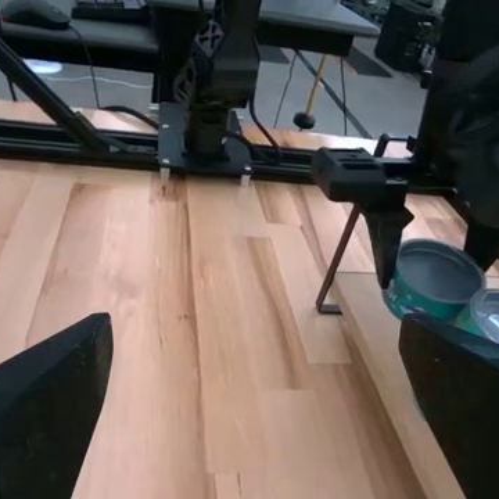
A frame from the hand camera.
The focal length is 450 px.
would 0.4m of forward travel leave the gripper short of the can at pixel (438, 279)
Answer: no
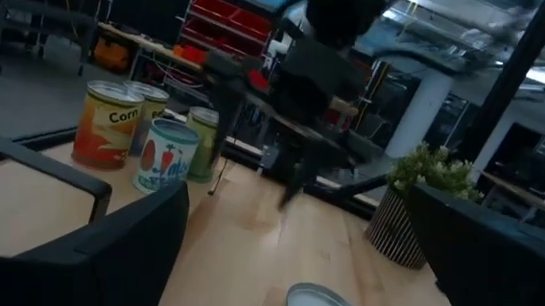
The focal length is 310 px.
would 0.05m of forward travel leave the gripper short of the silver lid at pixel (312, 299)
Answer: yes
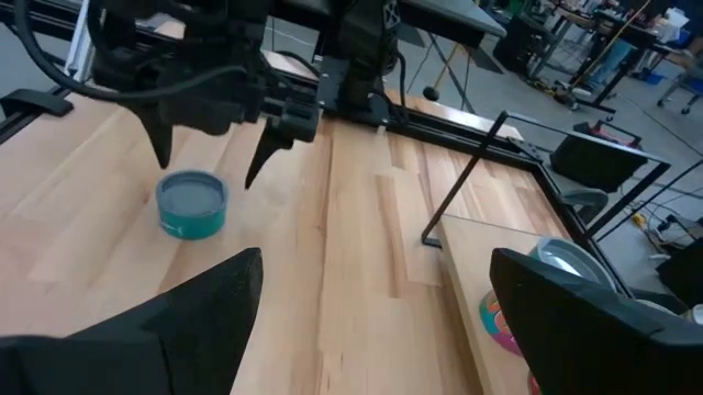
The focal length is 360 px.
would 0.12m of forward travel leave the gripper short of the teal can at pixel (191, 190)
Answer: yes
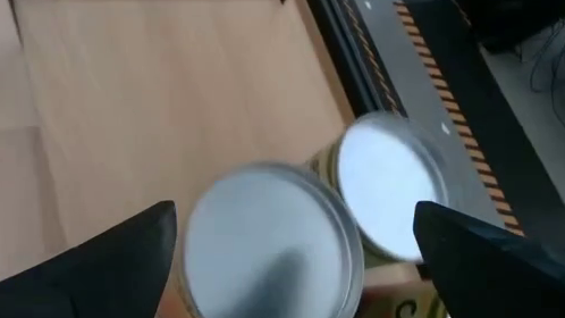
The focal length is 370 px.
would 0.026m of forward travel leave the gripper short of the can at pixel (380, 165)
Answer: yes
